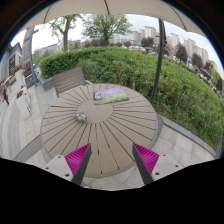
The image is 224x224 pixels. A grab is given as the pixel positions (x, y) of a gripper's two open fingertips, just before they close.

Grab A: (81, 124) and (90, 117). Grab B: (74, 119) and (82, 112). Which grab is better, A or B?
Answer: B

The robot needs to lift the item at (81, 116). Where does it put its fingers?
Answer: [[75, 121], [85, 112]]

